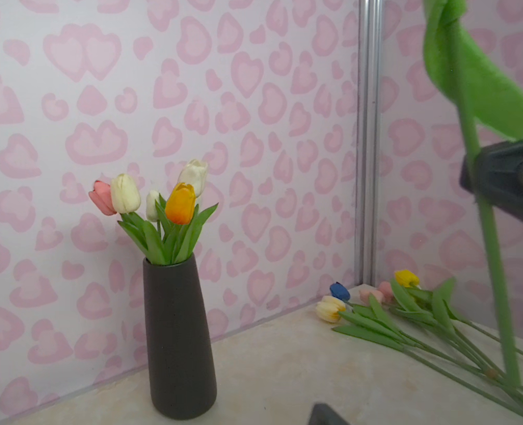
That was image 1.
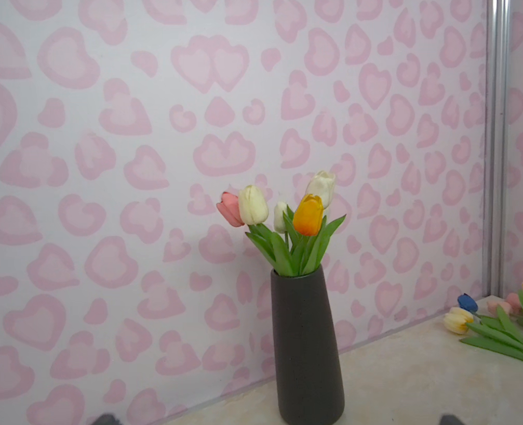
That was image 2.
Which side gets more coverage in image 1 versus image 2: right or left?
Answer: right
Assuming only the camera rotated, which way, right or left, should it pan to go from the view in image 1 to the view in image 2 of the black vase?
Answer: left
